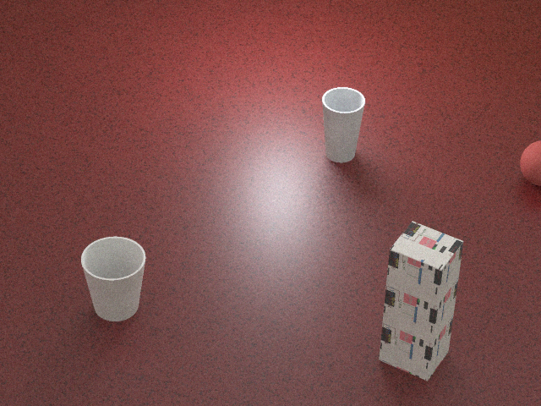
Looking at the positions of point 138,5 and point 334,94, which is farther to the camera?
point 138,5

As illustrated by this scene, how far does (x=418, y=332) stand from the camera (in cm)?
209.7

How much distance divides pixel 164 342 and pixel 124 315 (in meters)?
0.074

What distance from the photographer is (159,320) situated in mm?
2223

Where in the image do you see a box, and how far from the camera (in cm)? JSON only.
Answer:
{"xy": [420, 299], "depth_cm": 205.8}

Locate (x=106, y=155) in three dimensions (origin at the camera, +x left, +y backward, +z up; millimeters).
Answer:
(267, -2509, 78)

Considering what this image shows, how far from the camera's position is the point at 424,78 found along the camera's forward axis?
268.9 centimetres

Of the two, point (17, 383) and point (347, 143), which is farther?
point (347, 143)

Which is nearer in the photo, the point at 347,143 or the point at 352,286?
the point at 352,286

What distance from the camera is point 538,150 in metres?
2.435

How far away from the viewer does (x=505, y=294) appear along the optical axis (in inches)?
89.73

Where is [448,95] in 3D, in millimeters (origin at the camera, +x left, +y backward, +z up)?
(-307, -2652, 186)

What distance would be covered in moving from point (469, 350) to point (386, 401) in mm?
158

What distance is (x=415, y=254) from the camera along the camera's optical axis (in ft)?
6.651

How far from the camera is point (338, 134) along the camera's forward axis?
2463mm

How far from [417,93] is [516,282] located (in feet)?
1.587

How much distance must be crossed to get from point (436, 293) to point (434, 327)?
6.5 centimetres

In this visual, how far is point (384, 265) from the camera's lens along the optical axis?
232.3 cm
